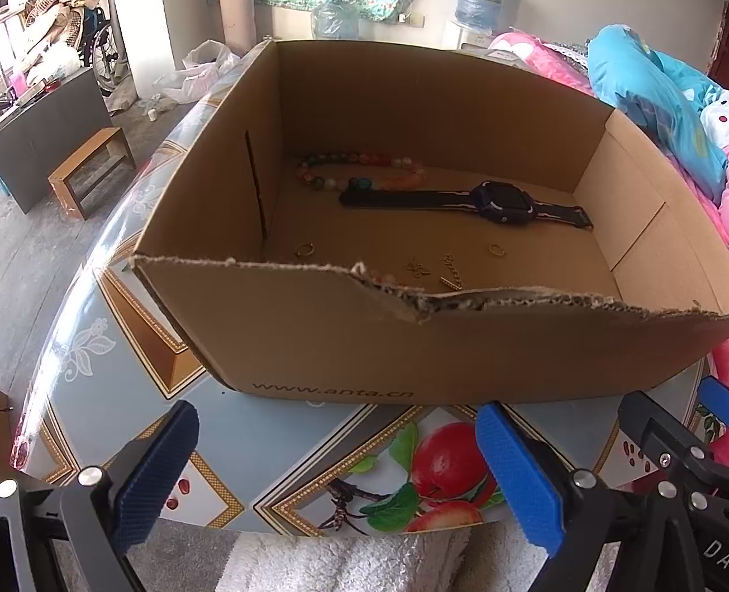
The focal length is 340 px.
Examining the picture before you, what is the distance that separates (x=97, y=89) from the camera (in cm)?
88.4

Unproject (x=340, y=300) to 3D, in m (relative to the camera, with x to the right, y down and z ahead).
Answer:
(-0.006, 0.001, 0.087)

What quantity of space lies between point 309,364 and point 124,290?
0.16 metres

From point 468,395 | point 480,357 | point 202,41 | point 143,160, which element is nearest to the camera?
point 480,357

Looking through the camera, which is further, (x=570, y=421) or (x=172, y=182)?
(x=570, y=421)

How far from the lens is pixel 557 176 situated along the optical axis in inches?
11.42

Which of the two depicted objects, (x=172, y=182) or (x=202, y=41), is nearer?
(x=172, y=182)

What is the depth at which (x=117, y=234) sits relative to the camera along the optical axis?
0.22 meters

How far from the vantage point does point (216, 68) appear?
4.318 feet

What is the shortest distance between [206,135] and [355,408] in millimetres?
147

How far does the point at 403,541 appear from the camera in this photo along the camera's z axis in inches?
5.74

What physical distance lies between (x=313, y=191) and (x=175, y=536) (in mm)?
662

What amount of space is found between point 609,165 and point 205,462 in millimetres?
384

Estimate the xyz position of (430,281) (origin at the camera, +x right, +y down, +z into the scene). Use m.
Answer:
(0.044, -0.010, 0.222)

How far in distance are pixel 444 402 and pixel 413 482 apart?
45mm

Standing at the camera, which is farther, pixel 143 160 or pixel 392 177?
pixel 143 160

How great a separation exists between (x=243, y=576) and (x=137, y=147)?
1512 mm

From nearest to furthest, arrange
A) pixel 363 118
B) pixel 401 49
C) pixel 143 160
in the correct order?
1. pixel 401 49
2. pixel 363 118
3. pixel 143 160

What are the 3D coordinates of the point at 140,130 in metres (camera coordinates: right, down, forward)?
(-0.994, -0.777, 1.184)

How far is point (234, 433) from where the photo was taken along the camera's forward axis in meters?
0.16

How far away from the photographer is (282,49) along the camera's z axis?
20.2 centimetres

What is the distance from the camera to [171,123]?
3.954 feet

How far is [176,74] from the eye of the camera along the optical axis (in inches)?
49.26
